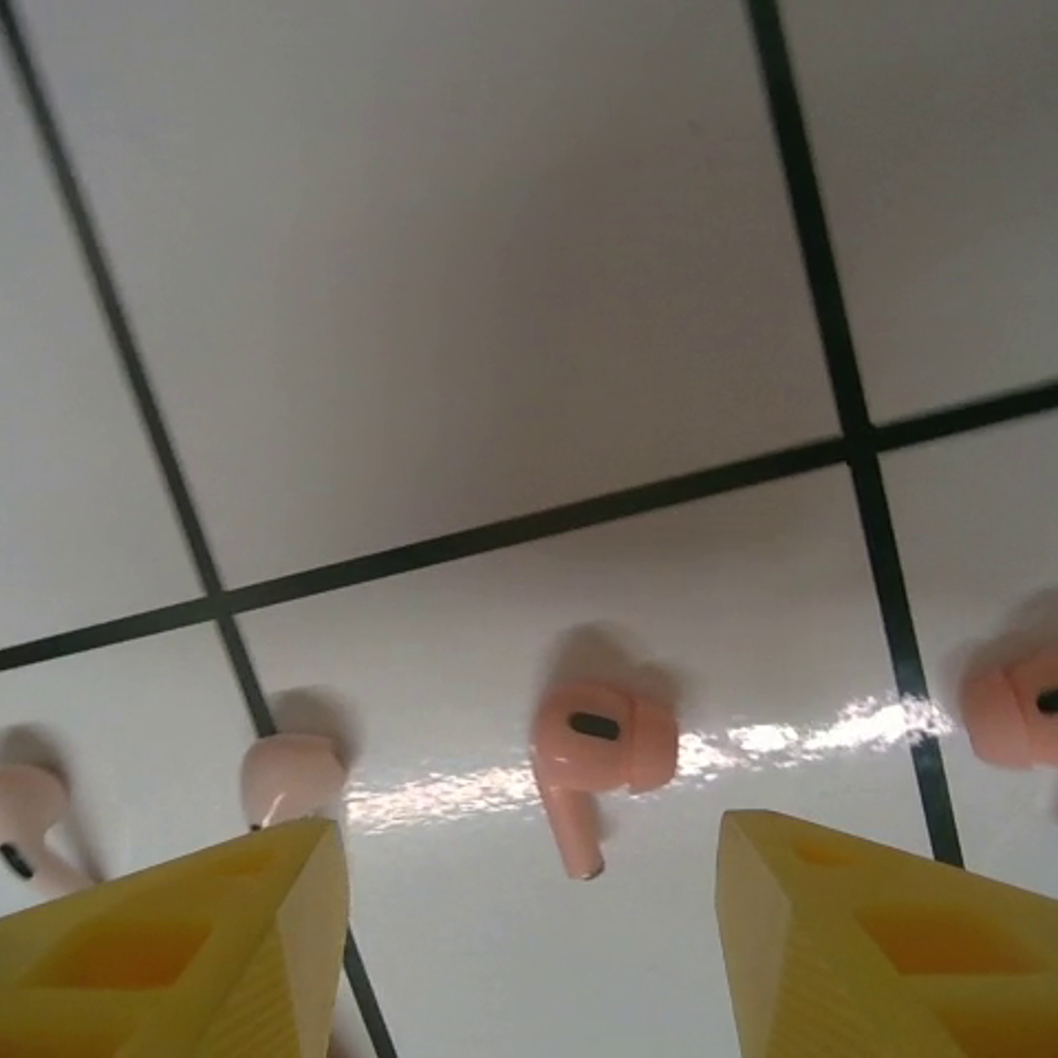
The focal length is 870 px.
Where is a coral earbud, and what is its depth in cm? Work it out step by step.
Pixel: (594, 754)
Endpoints: (536, 779), (671, 779)
Size in the image = 671 - 536 = 135 px
Real size ≈ 1.9 cm
Depth = focal length × real size / size in the image = 870 × 1.9 / 135 = 12.2 cm
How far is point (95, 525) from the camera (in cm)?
14.2
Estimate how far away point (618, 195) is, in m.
0.115
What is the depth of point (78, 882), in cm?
15.5
